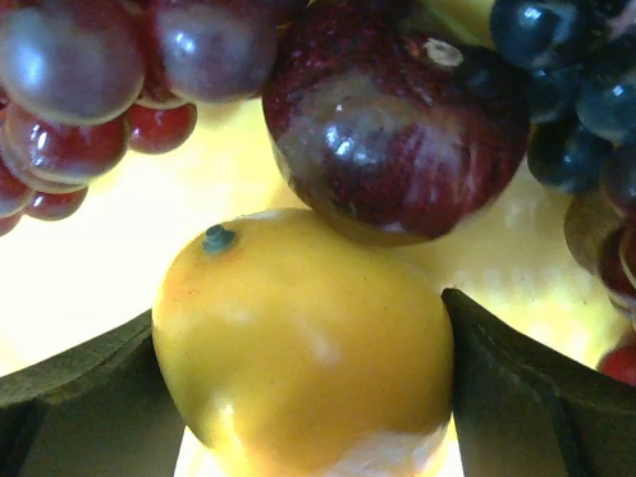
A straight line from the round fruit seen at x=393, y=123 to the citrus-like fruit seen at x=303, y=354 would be 4.6 centimetres long.
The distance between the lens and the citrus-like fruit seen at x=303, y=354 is 9.5 centimetres.
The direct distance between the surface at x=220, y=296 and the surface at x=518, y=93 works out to 6.9 centimetres.
